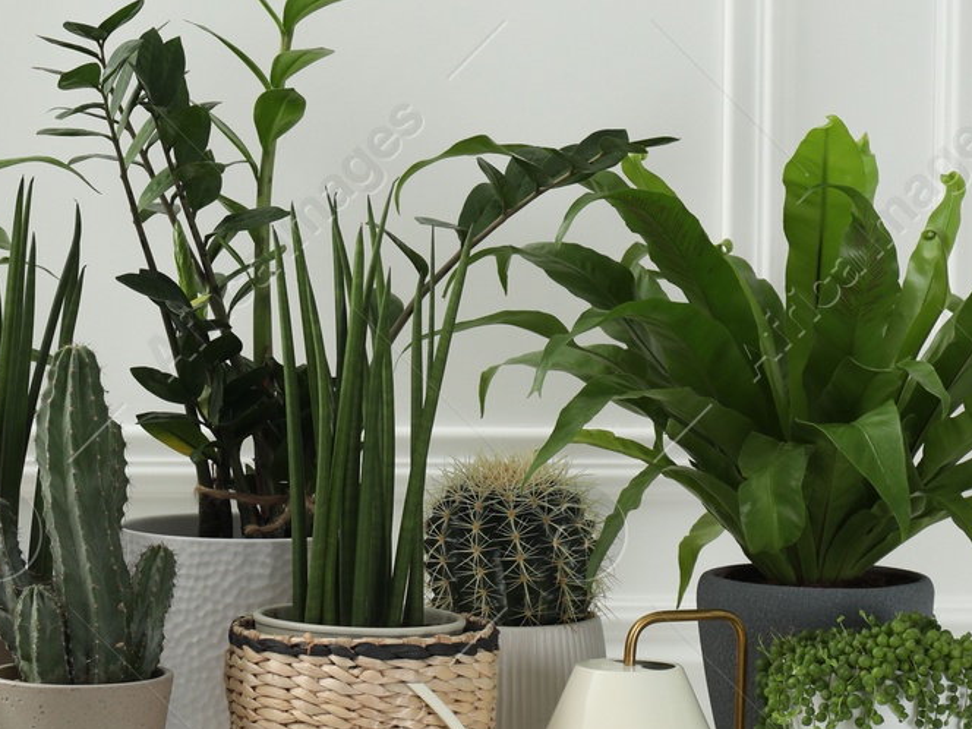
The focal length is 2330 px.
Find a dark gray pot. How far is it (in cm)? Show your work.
Position in the image: (785, 622)
Opposite edges: (707, 678), (901, 568)
Apparent size = √((901 − 707)² + (678 − 568)²) = 223 px
Physical size ≈ 15.3 cm
Depth = focal length × physical size / apparent size = 2330 × 15.3 / 223 = 159.9 cm
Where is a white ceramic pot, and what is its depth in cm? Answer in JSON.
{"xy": [204, 636], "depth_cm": 168.1}
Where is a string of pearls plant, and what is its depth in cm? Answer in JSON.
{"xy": [874, 690], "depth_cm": 150.5}
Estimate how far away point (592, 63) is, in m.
2.057
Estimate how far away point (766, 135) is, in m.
2.050
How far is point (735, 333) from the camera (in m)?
1.641
